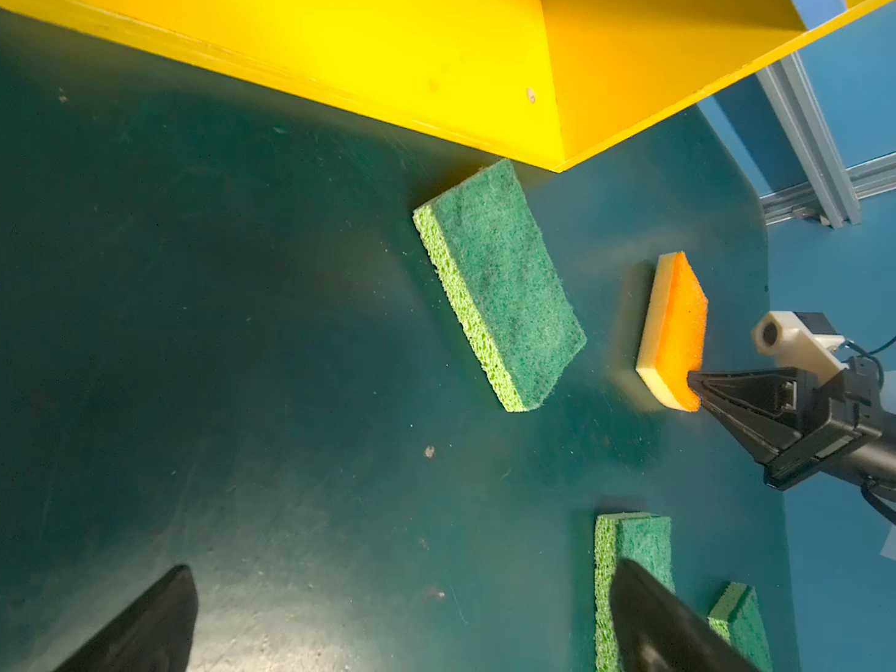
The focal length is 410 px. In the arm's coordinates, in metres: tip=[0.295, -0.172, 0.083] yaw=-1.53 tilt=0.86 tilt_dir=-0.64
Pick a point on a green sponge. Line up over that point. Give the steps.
Green sponge: at (479, 230)
Spot straight below the gripper: (277, 521)
Offset right in the image ~ 0.087 m
Offset up in the image ~ 0.122 m
Image right, in the arm's axes = (cos(yaw), sin(yaw)) = (cos(-1.53), sin(-1.53)) = (0.041, -0.999)
Image up, in the arm's axes = (-sin(yaw), cos(yaw)) = (0.999, 0.041)
Move = offset right * image right + offset up * image up = 0.087 * (0.041, -0.999) + 0.122 * (0.999, 0.041) = (0.125, -0.082) m
Goal = tip + move = (0.295, -0.172) + (0.125, -0.082) = (0.420, -0.254) m
Distance to move = sqrt(0.125**2 + (-0.082)**2) = 0.149 m
Lined up already (within 0.02 m)? 0.149 >= 0.02, so no
